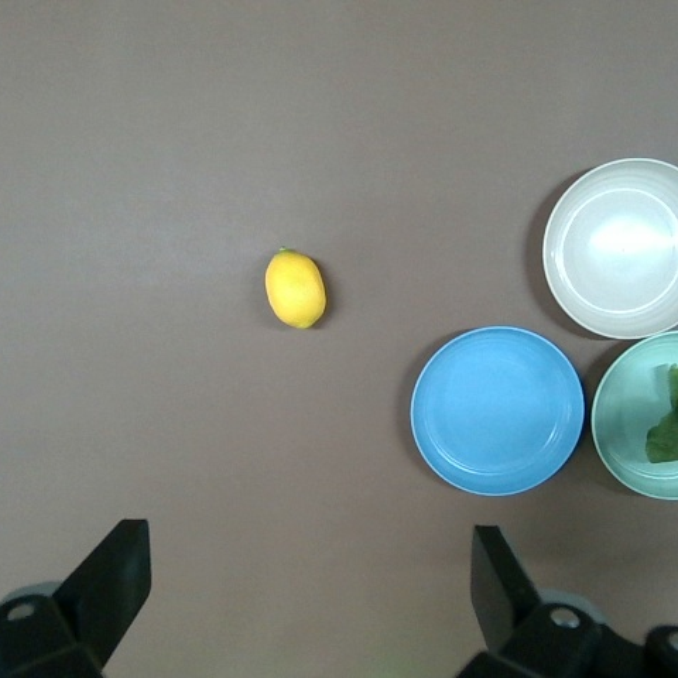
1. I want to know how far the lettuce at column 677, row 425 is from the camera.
about 62.4 cm
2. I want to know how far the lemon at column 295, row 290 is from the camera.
about 58.0 cm
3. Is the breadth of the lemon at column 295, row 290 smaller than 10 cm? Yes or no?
yes
